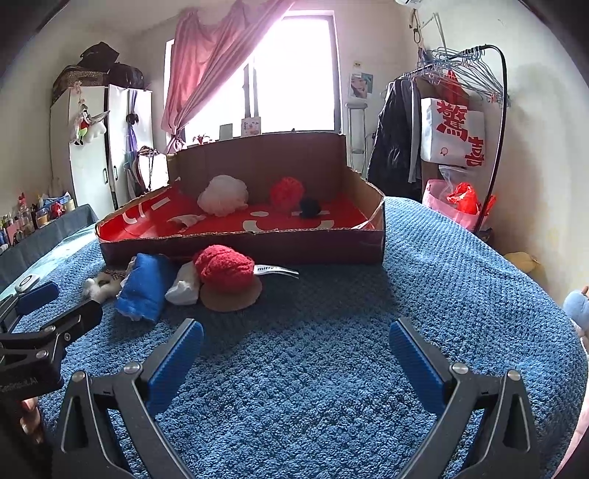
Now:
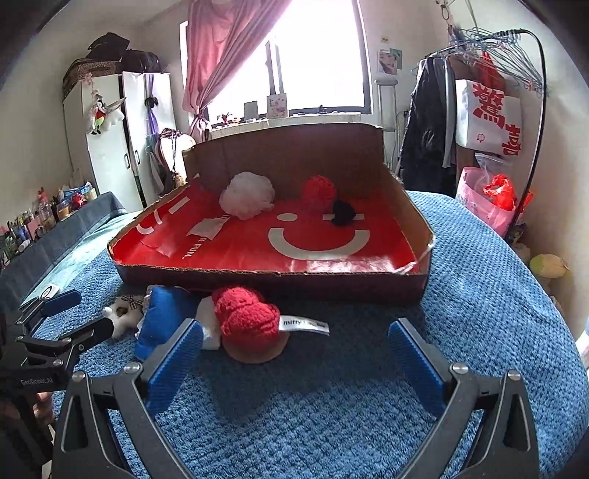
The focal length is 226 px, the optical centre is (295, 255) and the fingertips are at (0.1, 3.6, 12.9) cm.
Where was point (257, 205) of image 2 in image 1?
[232, 203]
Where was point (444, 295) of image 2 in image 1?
[405, 260]
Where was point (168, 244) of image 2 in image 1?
[149, 233]
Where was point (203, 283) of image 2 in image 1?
[184, 252]
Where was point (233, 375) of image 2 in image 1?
[210, 323]
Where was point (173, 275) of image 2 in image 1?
[156, 246]
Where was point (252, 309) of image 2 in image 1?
[230, 254]
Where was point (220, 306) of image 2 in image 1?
[201, 258]
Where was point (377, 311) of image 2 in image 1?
[343, 268]
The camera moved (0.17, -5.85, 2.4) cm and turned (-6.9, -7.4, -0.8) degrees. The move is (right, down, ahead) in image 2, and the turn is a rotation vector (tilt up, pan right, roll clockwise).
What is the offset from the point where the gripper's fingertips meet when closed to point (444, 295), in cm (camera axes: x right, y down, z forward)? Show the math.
In image 1: (405, 260)
Lens distortion: too large to triangulate
Estimated depth ≈ 18.6 cm
Right of the camera ≈ 14.7 cm
Down from the camera ≈ 3.9 cm
Offset = (right, down, depth) - fingertips = (14.7, 3.9, 18.6) - (0.1, 3.6, 12.9) = (14.6, 0.3, 5.7) cm
Would closing now pinch that exact spot? no
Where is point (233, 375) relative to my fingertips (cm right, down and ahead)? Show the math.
In image 1: (210, 323)
Lens distortion: too large to triangulate
Estimated depth ≈ 14.6 cm
Right of the camera ≈ -4.6 cm
Down from the camera ≈ 8.8 cm
Offset = (right, down, depth) - fingertips = (-4.6, 8.8, 14.6) - (0.1, 3.6, 12.9) = (-4.7, 5.2, 1.7) cm
Would closing now pinch that exact spot? no
